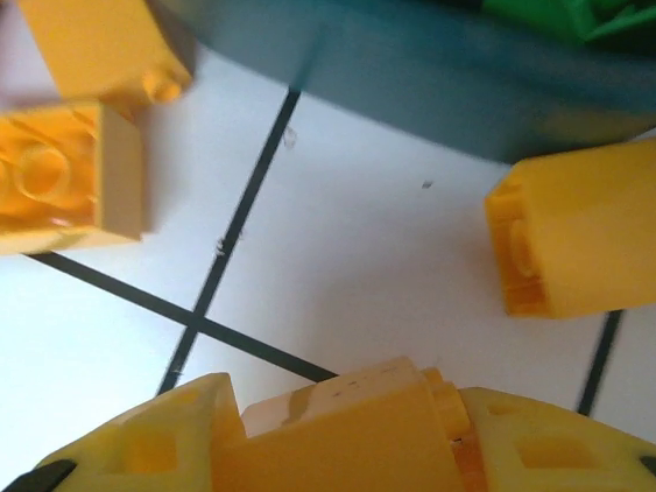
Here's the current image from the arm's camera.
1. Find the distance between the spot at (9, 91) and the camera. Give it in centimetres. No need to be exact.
~14 centimetres
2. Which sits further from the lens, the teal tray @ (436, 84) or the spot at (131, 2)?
the spot at (131, 2)
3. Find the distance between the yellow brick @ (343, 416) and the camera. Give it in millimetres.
~68 millimetres
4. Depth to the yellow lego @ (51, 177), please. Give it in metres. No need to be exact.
~0.11 metres
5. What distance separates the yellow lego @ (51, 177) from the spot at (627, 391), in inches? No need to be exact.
~6 inches
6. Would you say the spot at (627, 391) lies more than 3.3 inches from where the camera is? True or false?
true
